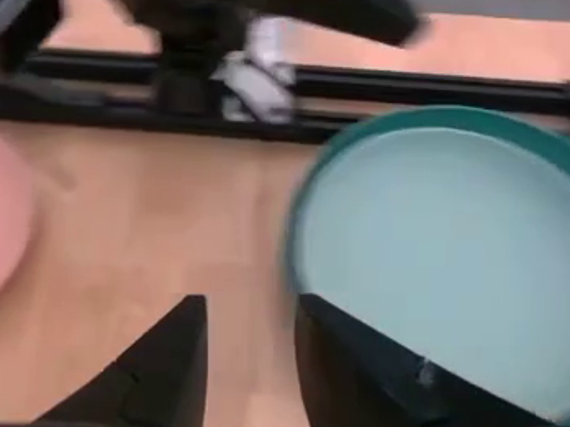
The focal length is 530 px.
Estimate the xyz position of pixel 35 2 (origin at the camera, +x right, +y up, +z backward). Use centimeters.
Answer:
(-6.1, 5.2, -12.3)

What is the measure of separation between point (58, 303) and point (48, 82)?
19.0 centimetres

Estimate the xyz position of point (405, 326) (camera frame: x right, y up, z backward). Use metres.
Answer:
(0.069, -0.067, -0.326)

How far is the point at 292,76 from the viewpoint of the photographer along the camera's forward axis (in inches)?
18.00

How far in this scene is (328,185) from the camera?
1.178ft

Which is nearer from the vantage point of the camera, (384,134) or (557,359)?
(557,359)

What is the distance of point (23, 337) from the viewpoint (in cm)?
32.3

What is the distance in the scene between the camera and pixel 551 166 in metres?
0.39

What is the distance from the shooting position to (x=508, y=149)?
39.3 cm

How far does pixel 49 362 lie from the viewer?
31.8cm

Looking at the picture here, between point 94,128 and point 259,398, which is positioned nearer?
point 259,398

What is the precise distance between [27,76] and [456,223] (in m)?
0.34

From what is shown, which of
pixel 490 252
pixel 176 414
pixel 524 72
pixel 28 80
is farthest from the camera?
pixel 524 72

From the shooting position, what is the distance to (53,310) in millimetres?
337

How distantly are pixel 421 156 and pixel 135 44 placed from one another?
0.889 feet

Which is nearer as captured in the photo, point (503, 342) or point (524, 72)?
point (503, 342)

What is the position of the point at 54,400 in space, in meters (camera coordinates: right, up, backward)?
(-0.142, -0.116, -0.306)

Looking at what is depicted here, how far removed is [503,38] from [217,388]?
442 millimetres

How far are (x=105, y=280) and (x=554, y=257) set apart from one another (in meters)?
0.29

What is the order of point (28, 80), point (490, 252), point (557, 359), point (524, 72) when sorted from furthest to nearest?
point (524, 72)
point (28, 80)
point (490, 252)
point (557, 359)

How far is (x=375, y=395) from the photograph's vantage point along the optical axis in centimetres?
7.0

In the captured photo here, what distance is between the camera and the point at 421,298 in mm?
337

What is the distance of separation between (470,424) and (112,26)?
504 millimetres
